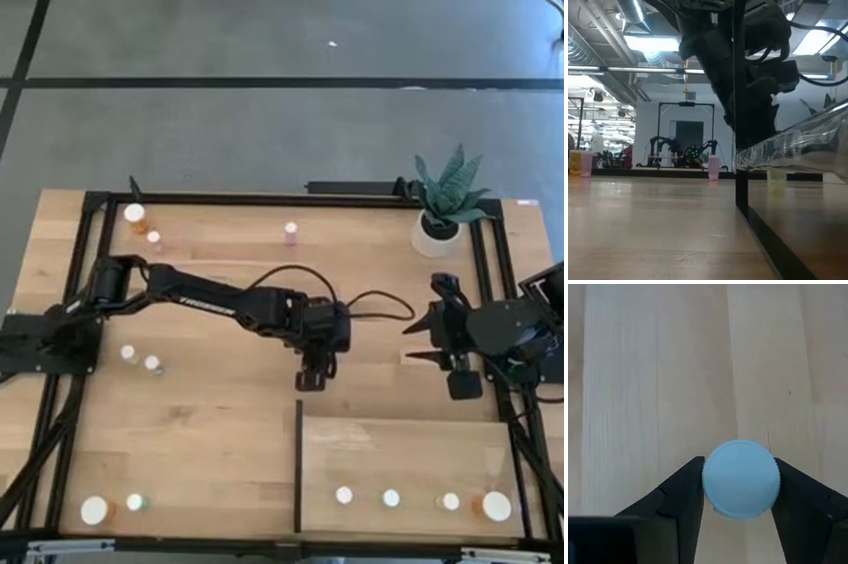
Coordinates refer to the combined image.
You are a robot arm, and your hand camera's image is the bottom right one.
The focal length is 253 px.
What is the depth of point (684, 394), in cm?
15.3
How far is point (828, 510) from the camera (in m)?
0.06
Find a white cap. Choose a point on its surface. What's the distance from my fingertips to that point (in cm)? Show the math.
Where the fingertips would meet: at (737, 470), depth: about 11.0 cm
White cap: at (740, 478), depth: about 8.9 cm
Ahead = object depth - fingertip depth = 8.9 - 11.0 = -2.1 cm
Right of the fingertips: about -0.1 cm
Down from the fingertips: about -0.1 cm
Total distance = sqrt(ahead^2 + right^2 + down^2) = sqrt((-2.1)^2 + (-0.1)^2 + (-0.1)^2) = 2.1 cm
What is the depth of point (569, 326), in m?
0.16
